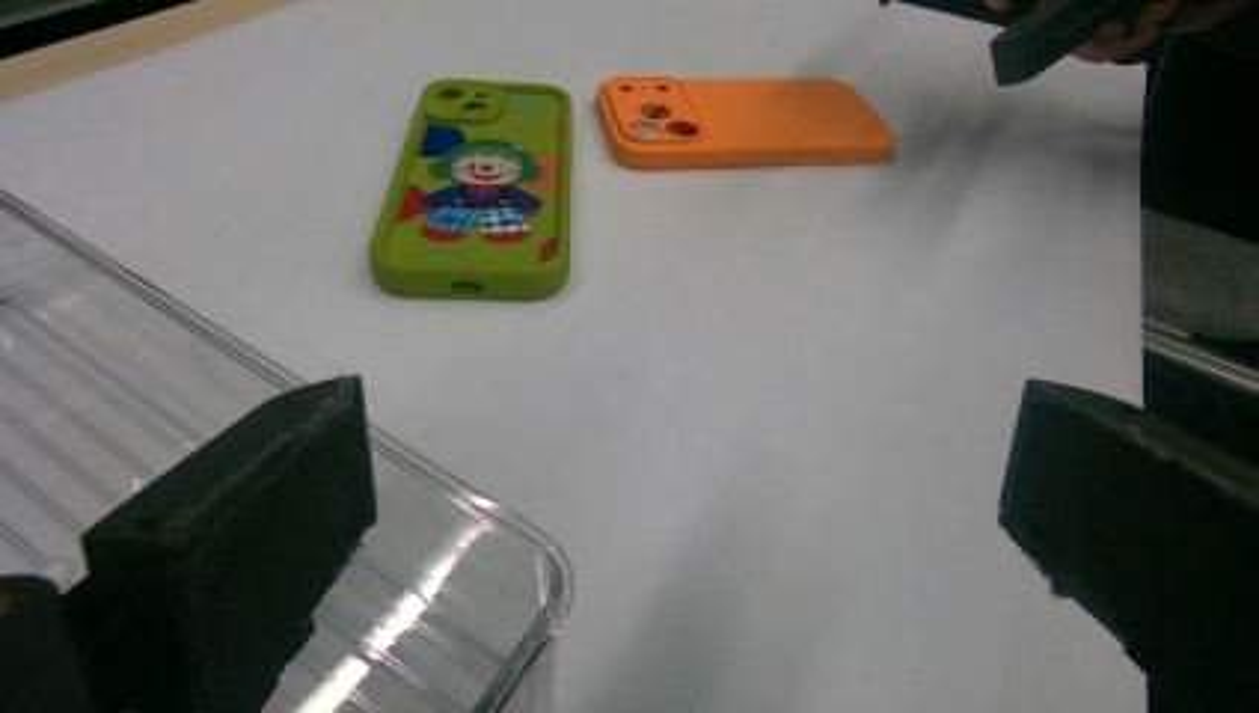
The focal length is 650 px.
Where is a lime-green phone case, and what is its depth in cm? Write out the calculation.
Position in the image: (470, 242)
Edge pixels: (390, 190), (568, 190)
Size in pixels = 568 - 390 = 178 px
Real size: about 7.4 cm
Depth = focal length * real size / size in pixels = 650 * 7.4 / 178 = 27.0 cm
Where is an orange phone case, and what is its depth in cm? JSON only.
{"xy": [678, 123], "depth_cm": 32.6}
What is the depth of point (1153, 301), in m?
1.188
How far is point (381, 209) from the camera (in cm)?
27.6
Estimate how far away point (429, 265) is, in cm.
23.8
